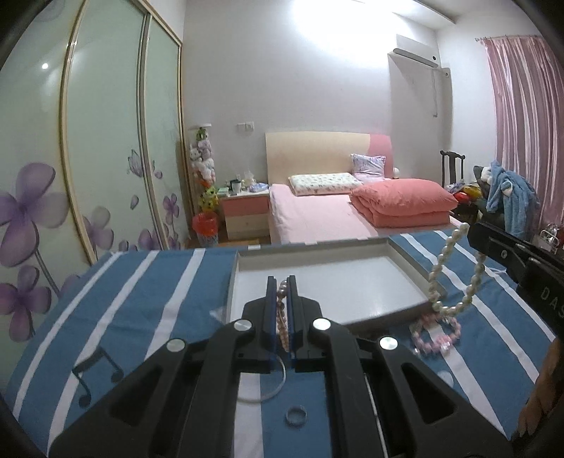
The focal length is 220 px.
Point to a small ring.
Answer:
[295,416]

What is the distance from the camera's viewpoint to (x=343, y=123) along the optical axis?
2.172 meters

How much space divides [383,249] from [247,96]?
7.161ft

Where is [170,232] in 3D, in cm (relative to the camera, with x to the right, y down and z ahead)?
(-96.0, 2.7, 170.3)

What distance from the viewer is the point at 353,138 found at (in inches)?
85.64

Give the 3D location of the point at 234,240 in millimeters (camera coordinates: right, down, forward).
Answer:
(-475, 110, 2164)

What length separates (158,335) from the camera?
251 millimetres

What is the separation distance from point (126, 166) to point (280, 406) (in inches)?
57.23

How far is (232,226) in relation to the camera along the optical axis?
83.64 inches

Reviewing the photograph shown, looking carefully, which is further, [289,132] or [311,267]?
[289,132]

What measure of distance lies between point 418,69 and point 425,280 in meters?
3.232

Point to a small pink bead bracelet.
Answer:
[282, 319]

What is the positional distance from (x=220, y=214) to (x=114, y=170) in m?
1.302

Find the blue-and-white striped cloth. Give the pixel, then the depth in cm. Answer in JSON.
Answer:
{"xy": [158, 292], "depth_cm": 34.3}

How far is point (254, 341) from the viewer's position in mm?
74

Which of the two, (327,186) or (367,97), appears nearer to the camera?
(327,186)

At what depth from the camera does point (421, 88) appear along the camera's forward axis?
2014 millimetres

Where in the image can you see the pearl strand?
[454, 278]

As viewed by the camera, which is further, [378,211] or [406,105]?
[406,105]

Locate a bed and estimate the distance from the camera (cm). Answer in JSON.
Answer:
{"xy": [317, 218], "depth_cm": 144.8}

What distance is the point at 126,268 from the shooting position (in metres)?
0.413

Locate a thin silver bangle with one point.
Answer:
[271,384]

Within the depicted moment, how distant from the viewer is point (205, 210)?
2.150 meters
